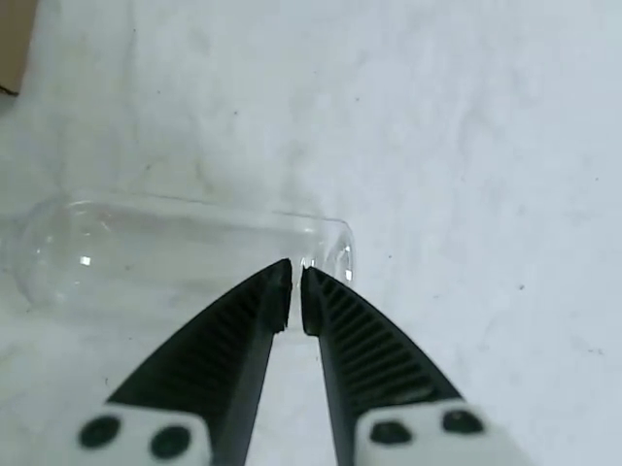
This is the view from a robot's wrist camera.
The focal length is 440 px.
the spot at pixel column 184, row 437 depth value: 7.4 cm.
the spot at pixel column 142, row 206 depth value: 14.9 cm.
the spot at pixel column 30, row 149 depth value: 14.6 cm.
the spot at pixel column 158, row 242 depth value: 15.1 cm.
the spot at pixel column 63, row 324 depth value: 15.2 cm.
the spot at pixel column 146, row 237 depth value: 15.1 cm.
